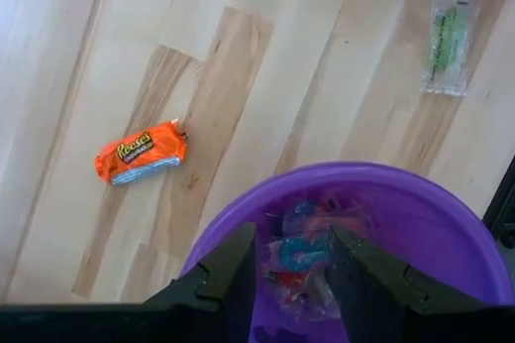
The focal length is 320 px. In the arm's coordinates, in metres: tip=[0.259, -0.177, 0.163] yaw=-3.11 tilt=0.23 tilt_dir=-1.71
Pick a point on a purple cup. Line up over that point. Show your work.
Purple cup: at (440, 233)
Where the gripper would land: (269, 180)
Gap right in the image ≈ 0.084 m
Gap up in the image ≈ -0.015 m
Image right, in the arm's axes = (cos(yaw), sin(yaw)) = (cos(-3.11), sin(-3.11)) = (-1.000, -0.032)
Image up, in the arm's axes = (-sin(yaw), cos(yaw)) = (0.032, -1.000)
Move = gap right × image right + gap up × image up = 0.084 × (-1.000, -0.032) + (-0.015) × (0.032, -1.000) = (-0.084, 0.012) m
New position = tip + move = (0.259, -0.177) + (-0.084, 0.012) = (0.175, -0.165) m
Distance to move = √((-0.084)² + 0.012²) = 0.085 m
Lined up before moving (within 0.02 m)? 0.085 ≥ 0.02, so no
